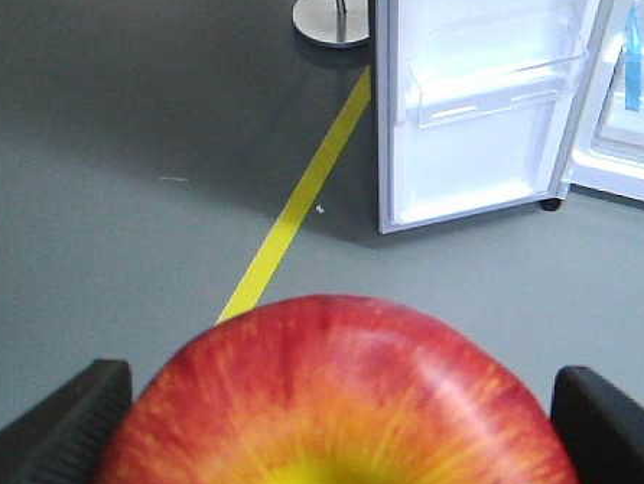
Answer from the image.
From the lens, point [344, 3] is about 1.89 meters away.
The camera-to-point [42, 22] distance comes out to 2.07 meters.
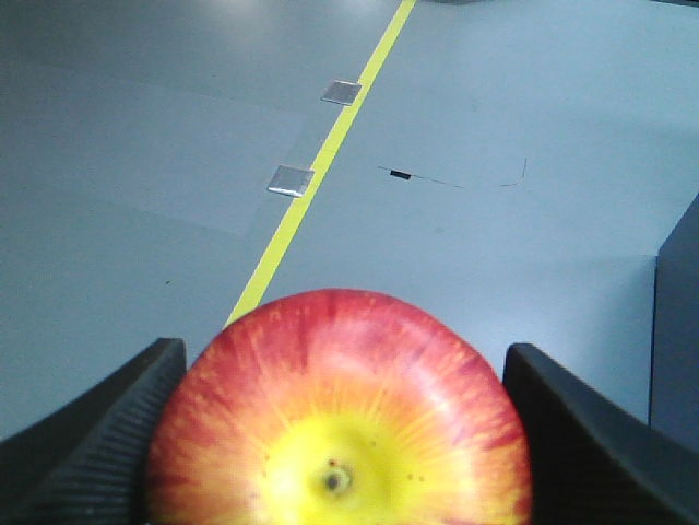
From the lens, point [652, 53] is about 1.88 meters away.
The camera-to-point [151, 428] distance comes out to 0.10 meters.
